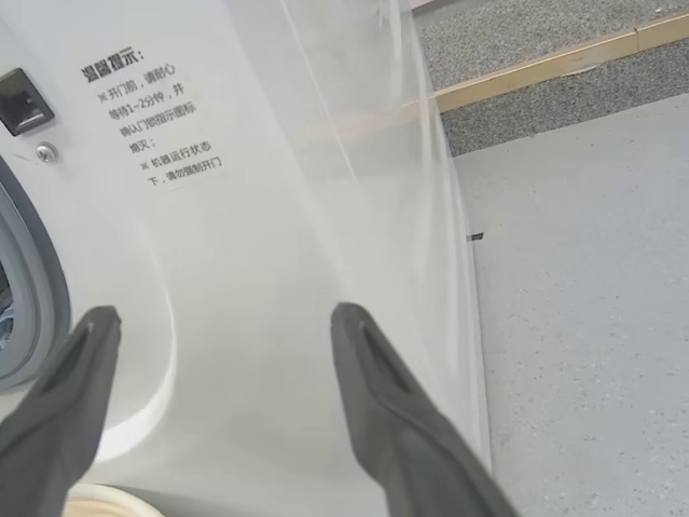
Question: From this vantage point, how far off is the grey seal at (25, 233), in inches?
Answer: About 9.2 inches

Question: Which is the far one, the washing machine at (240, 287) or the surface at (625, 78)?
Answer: The surface at (625, 78)

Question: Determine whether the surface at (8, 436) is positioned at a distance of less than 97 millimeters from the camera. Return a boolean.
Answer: True

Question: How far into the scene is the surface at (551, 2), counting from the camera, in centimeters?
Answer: About 93.7 centimeters

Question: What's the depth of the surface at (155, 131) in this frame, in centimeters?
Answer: About 16.8 centimeters

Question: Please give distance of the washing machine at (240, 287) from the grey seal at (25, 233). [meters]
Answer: About 0.115 meters

